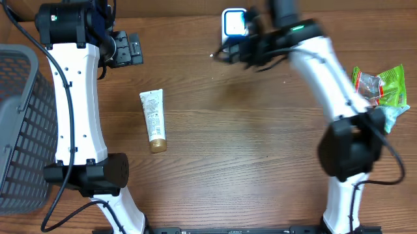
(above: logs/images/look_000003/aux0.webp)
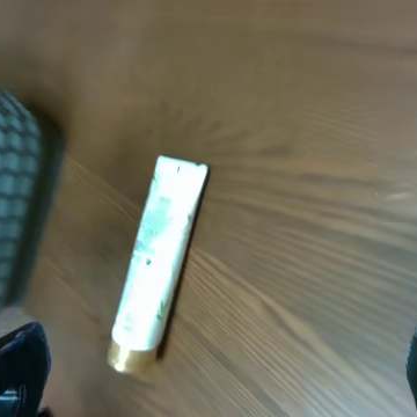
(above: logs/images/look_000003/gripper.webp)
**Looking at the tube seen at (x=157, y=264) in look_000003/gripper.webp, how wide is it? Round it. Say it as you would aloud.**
Two inches

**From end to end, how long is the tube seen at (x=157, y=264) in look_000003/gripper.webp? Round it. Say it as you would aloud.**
Nine inches

